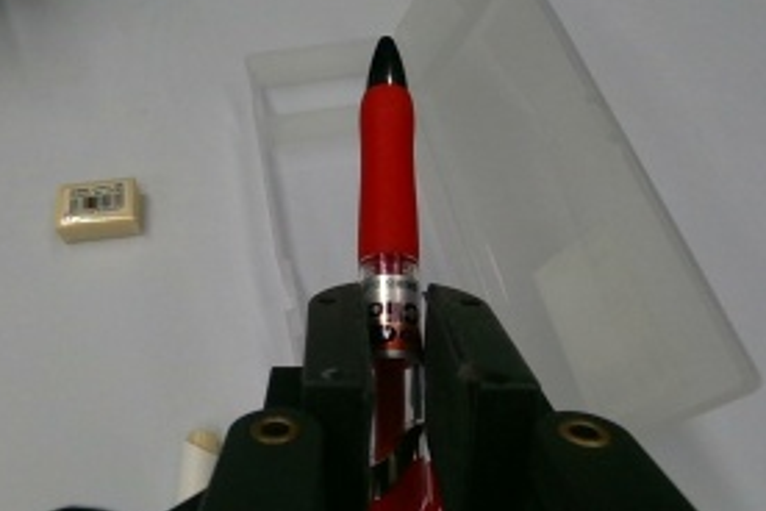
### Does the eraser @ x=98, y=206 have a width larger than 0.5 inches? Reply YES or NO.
YES

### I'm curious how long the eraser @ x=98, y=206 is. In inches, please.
1.3 inches

